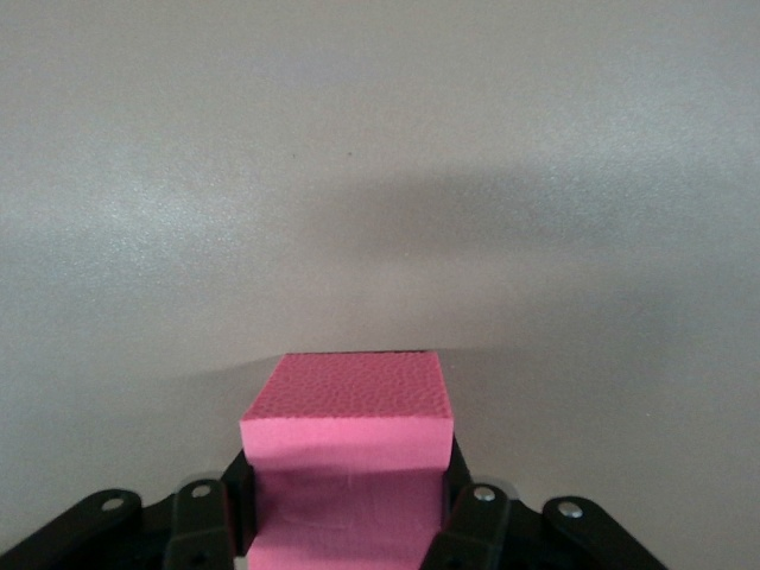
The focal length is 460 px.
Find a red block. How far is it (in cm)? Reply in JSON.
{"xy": [349, 430], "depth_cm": 12.4}
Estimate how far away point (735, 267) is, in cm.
18.5
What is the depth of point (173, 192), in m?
0.169
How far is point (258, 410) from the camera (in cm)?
12.9
